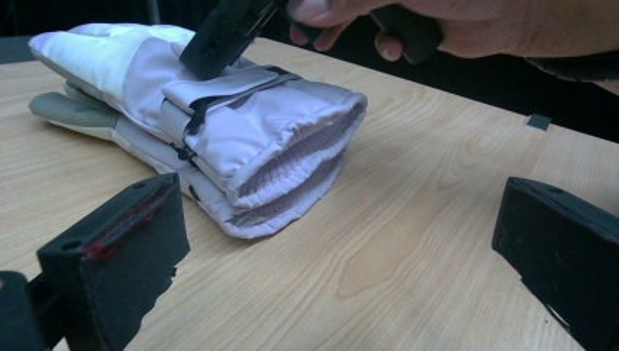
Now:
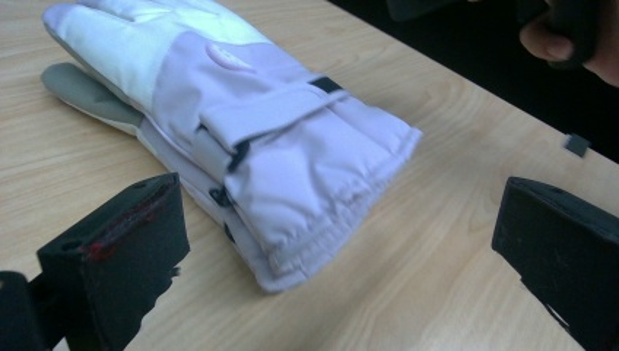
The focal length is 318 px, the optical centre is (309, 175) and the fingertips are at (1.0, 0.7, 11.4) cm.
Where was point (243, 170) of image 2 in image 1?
[201, 127]
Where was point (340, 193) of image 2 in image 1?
[286, 125]
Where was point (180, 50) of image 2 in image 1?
[148, 50]
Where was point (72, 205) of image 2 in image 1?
[48, 196]
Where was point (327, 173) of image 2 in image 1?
[276, 118]
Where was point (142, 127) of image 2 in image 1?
[117, 127]
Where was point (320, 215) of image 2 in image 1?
[268, 144]
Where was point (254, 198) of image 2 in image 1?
[209, 141]
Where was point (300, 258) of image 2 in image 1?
[256, 193]
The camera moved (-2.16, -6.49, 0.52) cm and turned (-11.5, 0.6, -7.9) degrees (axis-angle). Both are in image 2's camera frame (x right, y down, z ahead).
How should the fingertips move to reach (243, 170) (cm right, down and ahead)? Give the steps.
Match in image 1: (201, 127)
Lens distortion: small
Corrected for the turn = (201, 127) rotated by (11.5, -0.6, 7.9) degrees = (204, 43)
Shift in y = 43 - 170 = -127 px
Pixels from centre = 43 - 175 = -132 px
Depth = (focal length * move down - pixels from centre * move ahead) / shift = (318 * (-6.49) - (-132) * 0.52) / (-127) = (-2063.82 - (-68.64)) / (-127) = -1995.18 / (-127) = 15.7 cm
Right of the camera = (x - centre x) * depth / focal length = (243 - 309) * 15.7 / 318 = -3.3 cm
Down from the camera = (y - centre y) * depth / focal length = (170 - 175) * 15.7 / 318 = -0.2 cm
From the fingertips = (right, down, depth) - fingertips = (-3.3, -0.2, 15.7) - (1.0, 0.7, 11.4) = (-4.3, -0.9, 4.3) cm
Is that point where the fingertips would close? no
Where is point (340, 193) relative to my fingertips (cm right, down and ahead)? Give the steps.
Match in image 1: (286, 125)
Lens distortion: small
Corrected for the turn = (286, 125) rotated by (11.5, -0.6, 7.9) degrees = (293, 53)
Shift in y = 53 - 193 = -140 px
Pixels from centre = 53 - 175 = -122 px
Depth = (focal length * move down - pixels from centre * move ahead) / shift = (318 * (-6.49) - (-122) * 0.52) / (-140) = (-2063.82 - (-63.44)) / (-140) = -2000.38 / (-140) = 14.3 cm
Right of the camera = (x - centre x) * depth / focal length = (340 - 309) * 14.3 / 318 = 1.4 cm
Down from the camera = (y - centre y) * depth / focal length = (193 - 175) * 14.3 / 318 = 0.8 cm
From the fingertips = (right, down, depth) - fingertips = (1.4, 0.8, 14.3) - (1.0, 0.7, 11.4) = (0.4, 0.1, 2.9) cm
Is that point where the fingertips would close? no
